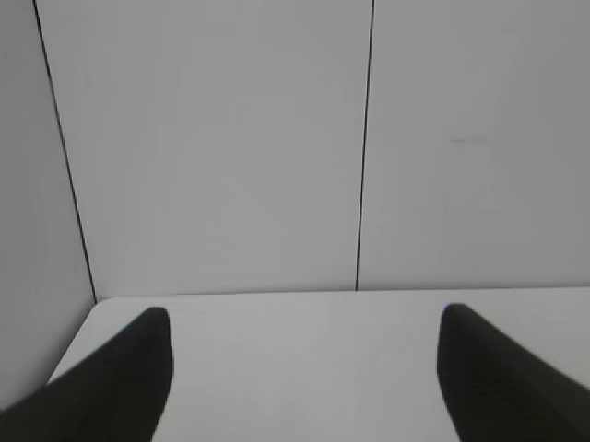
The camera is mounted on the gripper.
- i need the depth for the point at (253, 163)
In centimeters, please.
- 63.6 cm.
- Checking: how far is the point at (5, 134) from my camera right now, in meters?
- 0.503 m.
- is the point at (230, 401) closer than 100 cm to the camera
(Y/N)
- Y.
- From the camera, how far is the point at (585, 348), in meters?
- 0.588 m.
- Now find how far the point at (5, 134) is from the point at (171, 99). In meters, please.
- 0.192 m.
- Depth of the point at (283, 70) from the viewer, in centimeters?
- 58.7 cm.
